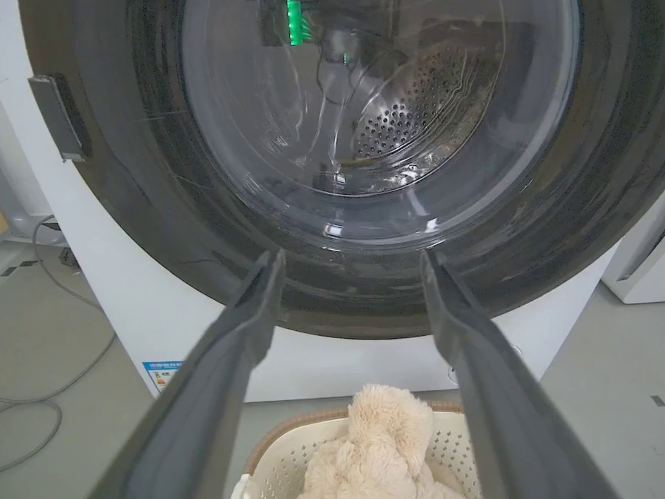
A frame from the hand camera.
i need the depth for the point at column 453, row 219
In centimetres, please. ~35.3 cm
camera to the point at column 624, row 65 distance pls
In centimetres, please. ~22.9 cm
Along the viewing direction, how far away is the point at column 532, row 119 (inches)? ~11.6 in
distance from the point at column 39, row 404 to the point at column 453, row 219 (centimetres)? ~71.6 cm
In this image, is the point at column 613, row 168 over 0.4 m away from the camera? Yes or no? No
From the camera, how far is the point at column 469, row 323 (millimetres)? ~66 mm
